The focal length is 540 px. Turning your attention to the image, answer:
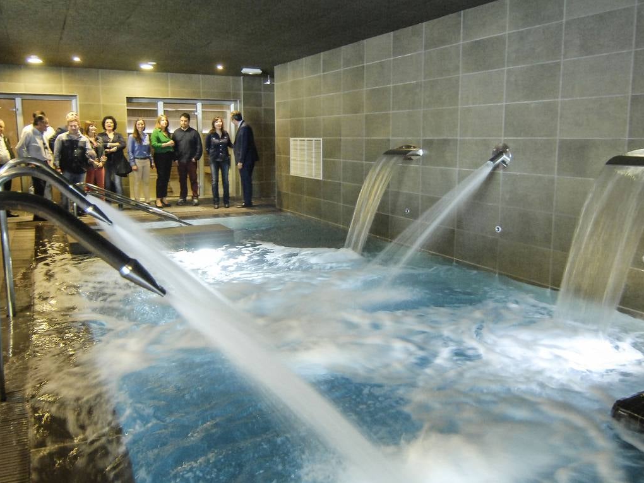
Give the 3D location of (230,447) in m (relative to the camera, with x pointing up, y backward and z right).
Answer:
(-0.98, -2.56, -0.43)

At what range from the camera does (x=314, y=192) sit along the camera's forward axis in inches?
374

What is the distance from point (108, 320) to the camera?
4115mm

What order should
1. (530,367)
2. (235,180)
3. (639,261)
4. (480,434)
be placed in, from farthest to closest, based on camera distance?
(235,180), (639,261), (530,367), (480,434)

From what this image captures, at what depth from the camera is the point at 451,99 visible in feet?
20.1

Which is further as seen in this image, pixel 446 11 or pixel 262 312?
pixel 446 11

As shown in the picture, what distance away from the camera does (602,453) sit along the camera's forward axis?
257 cm

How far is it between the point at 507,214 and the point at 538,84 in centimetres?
126

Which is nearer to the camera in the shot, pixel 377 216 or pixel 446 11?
pixel 446 11

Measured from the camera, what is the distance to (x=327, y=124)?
8816mm

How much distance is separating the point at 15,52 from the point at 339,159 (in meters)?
5.66

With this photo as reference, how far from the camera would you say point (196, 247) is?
694 cm

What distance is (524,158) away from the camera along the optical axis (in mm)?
5288

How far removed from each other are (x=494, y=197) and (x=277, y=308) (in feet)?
8.55

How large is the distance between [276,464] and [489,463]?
0.98 meters

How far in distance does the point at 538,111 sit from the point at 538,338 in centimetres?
228

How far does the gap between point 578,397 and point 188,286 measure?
3213 mm

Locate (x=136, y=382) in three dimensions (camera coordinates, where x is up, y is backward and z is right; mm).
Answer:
(-825, -3141, -1082)

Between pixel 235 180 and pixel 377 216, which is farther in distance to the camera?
pixel 235 180

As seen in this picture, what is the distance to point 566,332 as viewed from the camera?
4064 millimetres

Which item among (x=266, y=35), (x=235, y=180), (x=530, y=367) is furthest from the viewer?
(x=235, y=180)

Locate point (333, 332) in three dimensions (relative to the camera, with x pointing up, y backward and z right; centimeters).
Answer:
(-68, -409, 9)

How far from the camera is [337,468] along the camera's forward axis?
2.43 m
